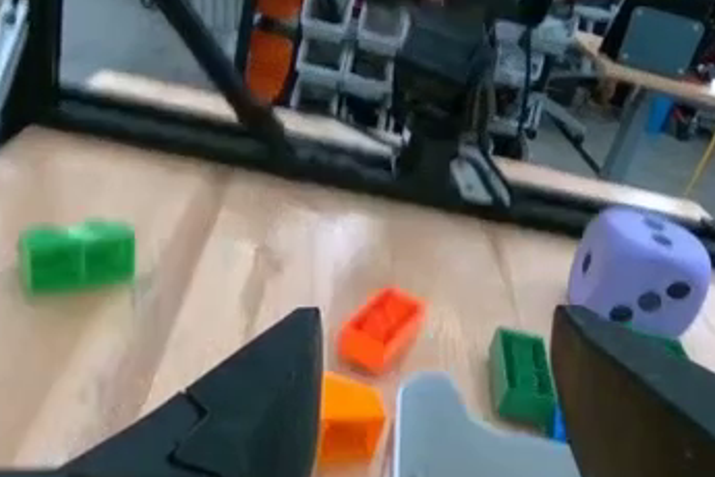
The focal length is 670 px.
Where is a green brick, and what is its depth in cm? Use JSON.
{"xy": [517, 357], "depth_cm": 41.7}
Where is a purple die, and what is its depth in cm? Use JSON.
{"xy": [641, 276], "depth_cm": 48.0}
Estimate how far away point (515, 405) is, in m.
0.391
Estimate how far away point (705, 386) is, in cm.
7.4
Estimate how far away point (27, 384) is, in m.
0.333
